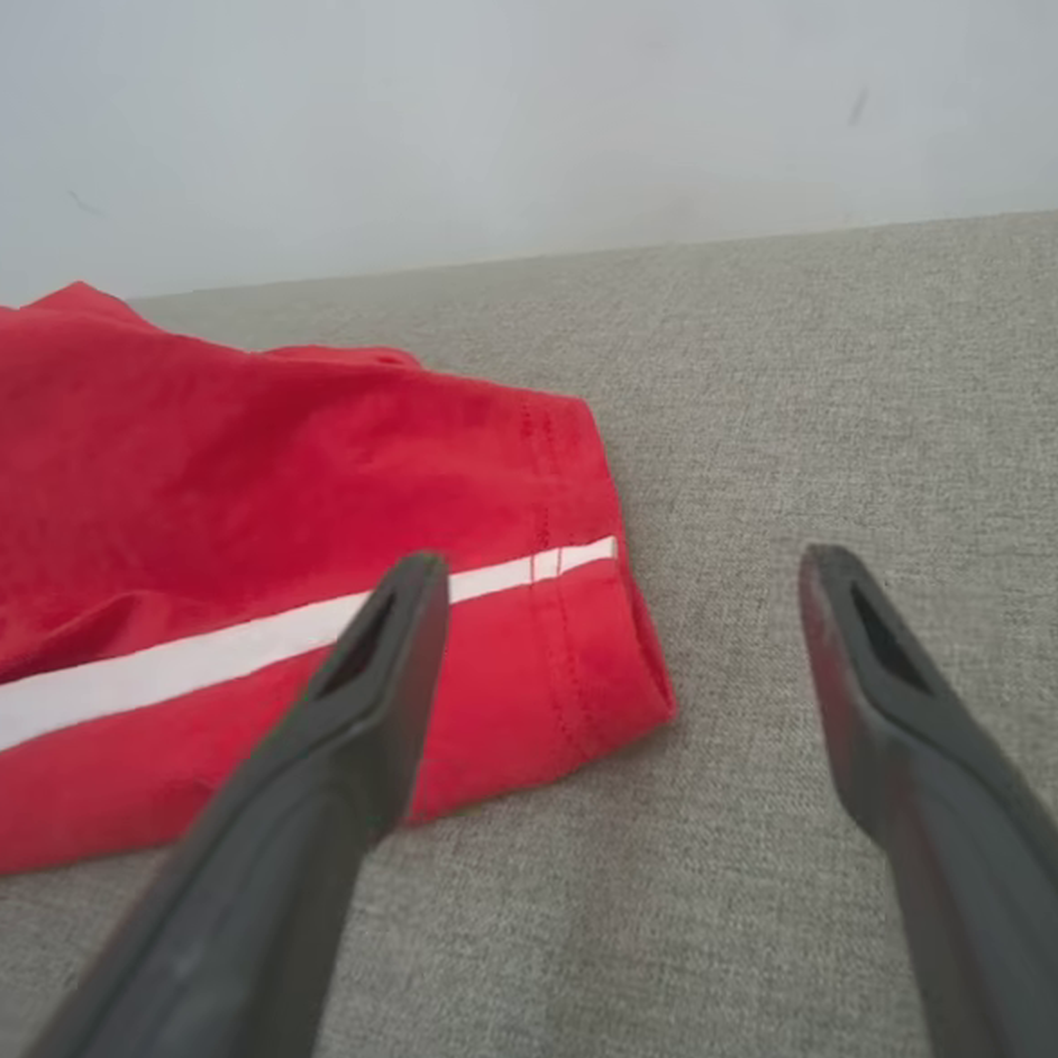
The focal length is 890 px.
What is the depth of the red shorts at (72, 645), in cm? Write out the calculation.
Real size ≈ 12.0 cm
Edges: (27, 305), (101, 855)
Apparent size = √((101 − 27)² + (855 − 305)²) = 555 px
Distance from the camera = focal length × real size / apparent size = 890 × 12.0 / 555 = 19.2 cm
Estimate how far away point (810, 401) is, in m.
0.232
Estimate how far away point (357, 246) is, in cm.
58.5
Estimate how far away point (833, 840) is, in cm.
14.2
